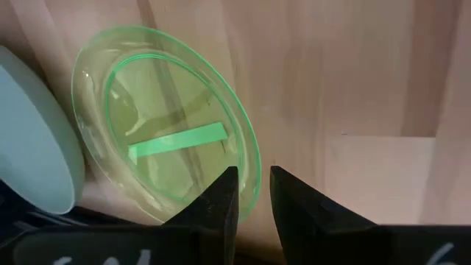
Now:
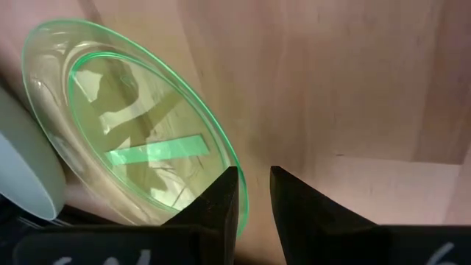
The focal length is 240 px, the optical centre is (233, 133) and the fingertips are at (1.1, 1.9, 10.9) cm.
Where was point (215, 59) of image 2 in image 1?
[250, 59]
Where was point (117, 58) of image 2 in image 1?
[161, 59]
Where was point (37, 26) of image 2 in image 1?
[97, 32]
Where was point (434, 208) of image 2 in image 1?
[414, 184]
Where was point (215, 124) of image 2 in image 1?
[238, 112]
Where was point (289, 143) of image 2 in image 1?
[303, 124]
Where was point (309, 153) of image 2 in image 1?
[319, 133]
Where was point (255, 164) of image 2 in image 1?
[273, 144]
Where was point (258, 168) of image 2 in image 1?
[274, 149]
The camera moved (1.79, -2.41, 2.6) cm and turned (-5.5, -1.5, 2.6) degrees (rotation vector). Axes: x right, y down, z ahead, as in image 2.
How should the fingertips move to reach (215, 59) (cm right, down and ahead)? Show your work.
Same point in image 1: (250, 59)
Lens distortion: small
With the camera's turn undone = (250, 59) rotated by (5.5, 1.5, -2.6) degrees = (253, 32)
Disparity in x = 253 − 215 = 38 px
Pixels from centre = 253 − 233 = 20 px
Depth = (focal length × move right − pixels from centre × move ahead) ÷ disparity = (240 × 1.79 − 20 × 2.6) ÷ 38 = (429.6 − 52) ÷ 38 = 377.6 ÷ 38 = 9.9 cm
Right of the camera = (x − centre x) × depth ÷ focal length = (215 − 233) × 9.9 ÷ 240 = -0.7 cm
Down from the camera = (y − centre y) × depth ÷ focal length = (59 − 133) × 9.9 ÷ 240 = -3.1 cm
From the fingertips = (right, down, depth) − fingertips = (-0.7, -3.1, 9.9) − (1.1, 1.9, 10.9) = (-1.8, -5.0, -1.0) cm
Between the fingers? no
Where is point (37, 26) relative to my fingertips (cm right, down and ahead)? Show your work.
Same point in image 1: (97, 32)
Lens distortion: small
With the camera's turn undone = (97, 32) rotated by (5.5, 1.5, -2.6) degrees = (94, 12)
Disparity in x = 94 − 37 = 57 px
Pixels from centre = 94 − 233 = -139 px
Depth = (focal length × move right − pixels from centre × move ahead) ÷ disparity = (240 × 1.79 − (-139) × 2.6) ÷ 57 = (429.6 − (-361.4)) ÷ 57 = 791 ÷ 57 = 13.9 cm
Right of the camera ≈ -11.5 cm
Down from the camera ≈ -6.3 cm
From the fingertips = (right, down, depth) − fingertips = (-11.5, -6.3, 13.9) − (1.1, 1.9, 10.9) = (-12.6, -8.2, 3.0) cm
Between the fingers? no
